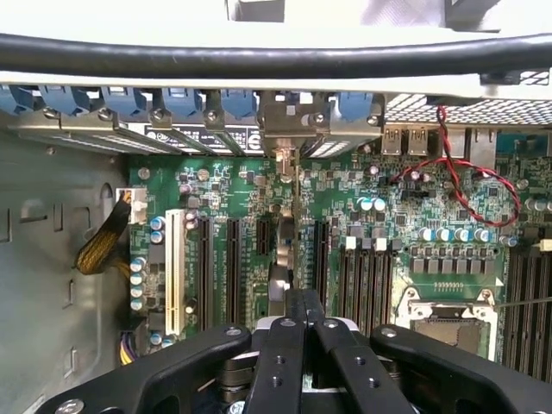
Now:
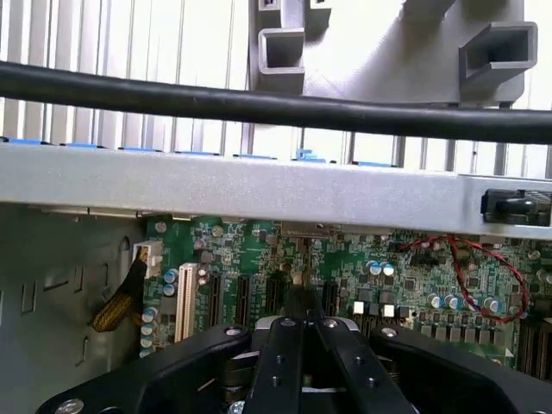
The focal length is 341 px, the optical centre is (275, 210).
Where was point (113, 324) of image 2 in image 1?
[98, 264]
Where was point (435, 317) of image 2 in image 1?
[427, 251]
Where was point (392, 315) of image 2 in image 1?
[384, 248]
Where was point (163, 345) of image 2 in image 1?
[154, 296]
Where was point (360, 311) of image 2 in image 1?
[353, 247]
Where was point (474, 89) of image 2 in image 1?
[460, 18]
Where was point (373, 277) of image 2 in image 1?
[365, 213]
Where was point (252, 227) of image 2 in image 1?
[238, 169]
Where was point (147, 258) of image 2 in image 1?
[130, 202]
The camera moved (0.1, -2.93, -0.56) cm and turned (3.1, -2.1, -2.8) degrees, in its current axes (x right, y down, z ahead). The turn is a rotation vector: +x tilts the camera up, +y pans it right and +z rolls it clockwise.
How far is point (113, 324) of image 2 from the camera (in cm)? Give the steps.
Match in image 1: (98, 264)
Lens distortion: small
Corrected for the turn = (98, 264) rotated by (-3.1, 2.1, 2.8) degrees = (109, 274)
Shift in y = 274 - 324 = -50 px
Pixels from centre = 274 - 210 = 64 px
Depth = (focal length · move down - pixels from centre · move ahead) / shift = (341 · (-2.93) - 64 · (-0.56)) / (-50) = (-999.13 - (-35.84)) / (-50) = -963.29 / (-50) = 19.3 cm
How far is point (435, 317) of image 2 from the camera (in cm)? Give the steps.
Match in image 1: (427, 251)
Lens distortion: small
Corrected for the turn = (427, 251) rotated by (-3.1, 2.1, 2.8) degrees = (441, 279)
Shift in y = 279 - 317 = -38 px
Pixels from centre = 279 - 210 = 69 px
Depth = (focal length · move down - pixels from centre · move ahead) / shift = (341 · (-2.93) - 69 · (-0.56)) / (-38) = (-999.13 - (-38.64)) / (-38) = -960.49 / (-38) = 25.3 cm
